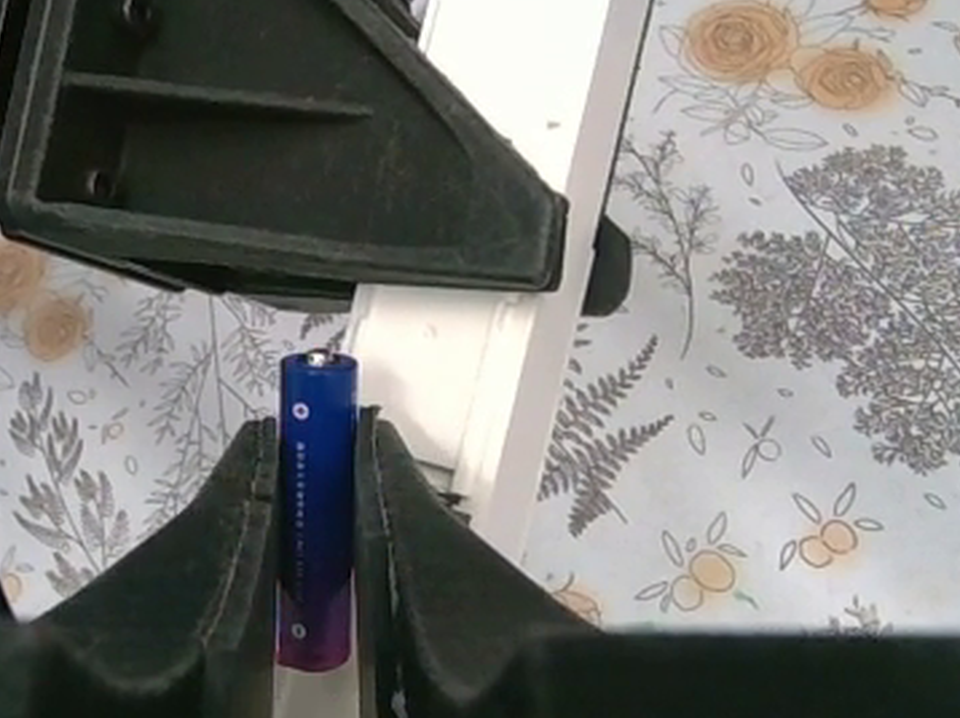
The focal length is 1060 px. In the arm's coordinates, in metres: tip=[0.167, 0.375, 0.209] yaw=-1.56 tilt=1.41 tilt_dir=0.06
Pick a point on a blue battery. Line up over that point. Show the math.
Blue battery: pixel (320, 381)
Spot straight below the gripper: (321, 447)
Error right in the image ≈ 0.005 m
Error up in the image ≈ 0.001 m
Image right, in the arm's axes = (cos(yaw), sin(yaw)) = (cos(-1.56), sin(-1.56)) = (0.011, -1.000)
Image up, in the arm's axes = (-sin(yaw), cos(yaw)) = (1.000, 0.011)
Move = error right × image right + error up × image up = 0.005 × (0.011, -1.000) + 0.001 × (1.000, 0.011) = (0.001, -0.005) m
Target = tip + move = (0.167, 0.375) + (0.001, -0.005) = (0.168, 0.370) m
Length of the move = √(0.001² + (-0.005)²) = 0.005 m
Lined up already (within 0.02 m)? 0.005 < 0.02, so yes
